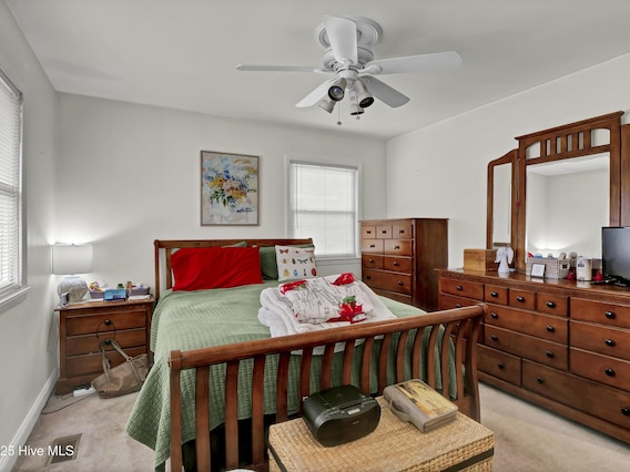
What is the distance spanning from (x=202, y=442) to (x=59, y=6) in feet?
8.00

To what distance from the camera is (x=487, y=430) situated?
134 centimetres

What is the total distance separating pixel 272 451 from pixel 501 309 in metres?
2.20

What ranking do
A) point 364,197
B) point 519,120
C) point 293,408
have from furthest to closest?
1. point 364,197
2. point 519,120
3. point 293,408

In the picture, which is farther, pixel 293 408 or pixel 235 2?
pixel 235 2

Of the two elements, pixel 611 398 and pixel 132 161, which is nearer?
pixel 611 398

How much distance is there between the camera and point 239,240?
3.99m

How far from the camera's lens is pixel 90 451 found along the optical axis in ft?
7.03

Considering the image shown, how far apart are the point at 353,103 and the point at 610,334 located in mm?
2131

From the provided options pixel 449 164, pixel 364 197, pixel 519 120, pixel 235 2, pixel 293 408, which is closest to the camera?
pixel 293 408

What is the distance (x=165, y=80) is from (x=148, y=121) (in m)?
0.78

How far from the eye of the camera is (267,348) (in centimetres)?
140

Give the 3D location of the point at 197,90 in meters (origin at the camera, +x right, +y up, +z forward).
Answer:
(-1.04, 1.30, 3.21)

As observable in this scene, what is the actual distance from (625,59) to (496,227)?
62.0 inches

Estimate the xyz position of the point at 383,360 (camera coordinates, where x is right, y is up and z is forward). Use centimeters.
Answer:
(35, -63, 176)

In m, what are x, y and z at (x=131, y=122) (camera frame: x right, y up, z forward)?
(-1.80, 1.12, 3.57)

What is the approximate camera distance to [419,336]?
181 cm

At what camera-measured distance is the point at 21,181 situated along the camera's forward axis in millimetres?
2337

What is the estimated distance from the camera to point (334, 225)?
15.2ft

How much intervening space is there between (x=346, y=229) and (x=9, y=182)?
3373 mm

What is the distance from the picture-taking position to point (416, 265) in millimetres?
3758

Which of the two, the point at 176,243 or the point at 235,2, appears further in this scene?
the point at 176,243

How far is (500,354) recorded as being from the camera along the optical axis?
9.03ft
